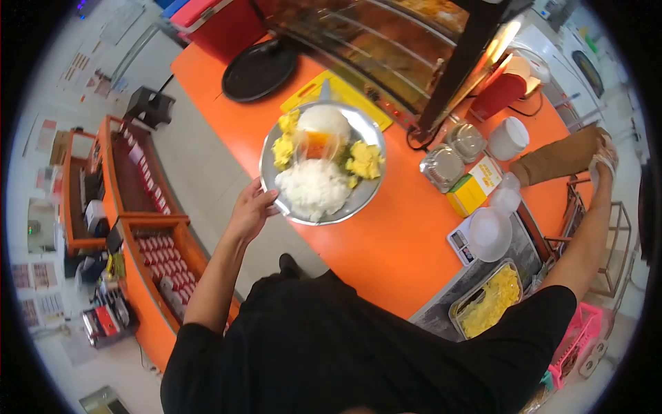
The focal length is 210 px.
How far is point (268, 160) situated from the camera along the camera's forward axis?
38.6 cm

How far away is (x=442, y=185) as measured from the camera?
593 mm

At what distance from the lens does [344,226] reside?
80.1 cm

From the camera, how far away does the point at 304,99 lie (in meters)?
0.71

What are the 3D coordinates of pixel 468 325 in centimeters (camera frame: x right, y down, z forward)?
(48.6, 40.1, 55.4)

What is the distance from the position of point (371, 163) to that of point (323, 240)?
22.37 inches

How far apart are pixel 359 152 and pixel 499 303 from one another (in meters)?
0.71

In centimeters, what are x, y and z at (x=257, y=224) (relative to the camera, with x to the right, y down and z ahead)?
(-13.6, 2.2, 37.3)

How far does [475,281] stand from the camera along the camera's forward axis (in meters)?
0.57

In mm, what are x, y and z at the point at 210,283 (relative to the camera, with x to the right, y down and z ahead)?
(-218, 128, 322)

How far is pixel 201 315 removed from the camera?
307mm

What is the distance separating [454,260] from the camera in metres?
0.61

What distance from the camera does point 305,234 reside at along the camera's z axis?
92.1 cm

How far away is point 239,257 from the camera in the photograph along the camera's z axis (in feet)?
1.19
